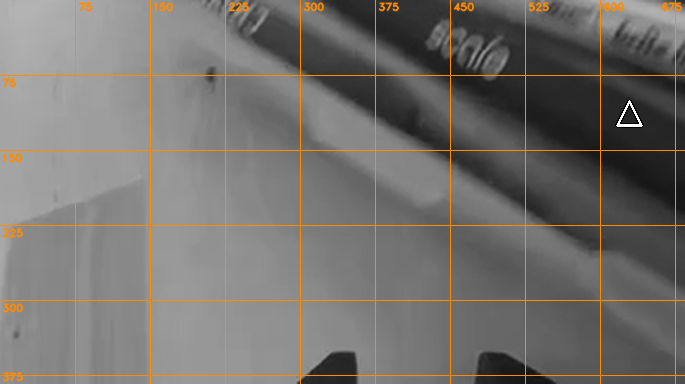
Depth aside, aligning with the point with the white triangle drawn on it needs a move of 2.4 centimeters right and 4.3 centimeters up.
